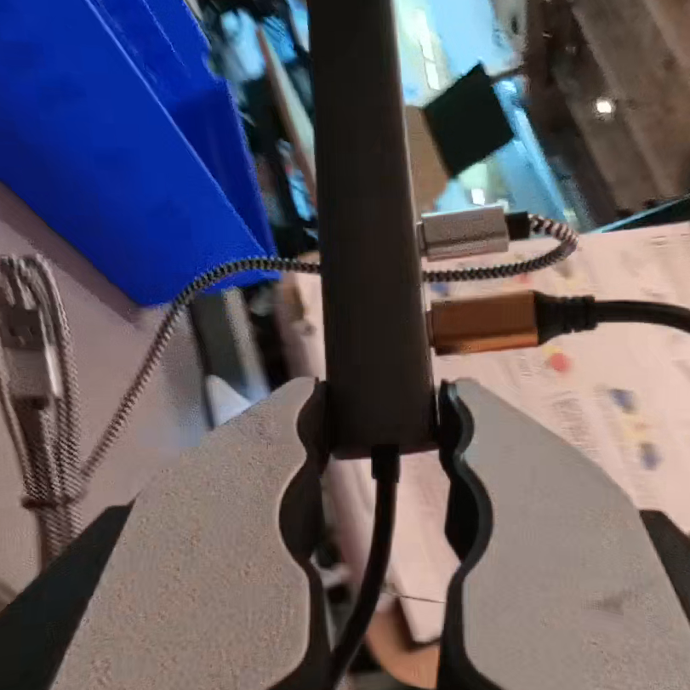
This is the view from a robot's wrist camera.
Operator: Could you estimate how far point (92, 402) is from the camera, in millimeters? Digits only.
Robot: 391
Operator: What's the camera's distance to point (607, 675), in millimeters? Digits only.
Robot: 66
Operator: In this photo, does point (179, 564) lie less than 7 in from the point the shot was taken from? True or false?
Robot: true
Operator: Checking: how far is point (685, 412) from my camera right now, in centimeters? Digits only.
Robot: 58.1
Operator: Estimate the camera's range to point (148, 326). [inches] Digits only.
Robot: 20.1
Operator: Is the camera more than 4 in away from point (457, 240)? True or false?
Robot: true
